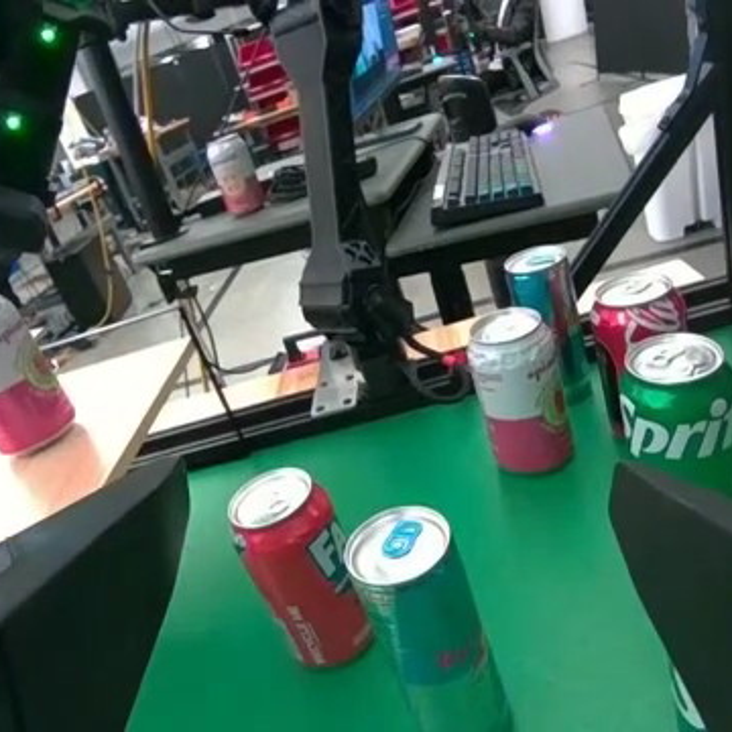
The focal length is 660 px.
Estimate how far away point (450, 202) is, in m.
0.962
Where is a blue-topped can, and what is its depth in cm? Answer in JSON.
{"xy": [401, 556], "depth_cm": 30.6}
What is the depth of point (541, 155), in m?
1.155
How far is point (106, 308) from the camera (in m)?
4.392
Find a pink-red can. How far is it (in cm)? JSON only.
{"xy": [513, 342], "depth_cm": 48.2}
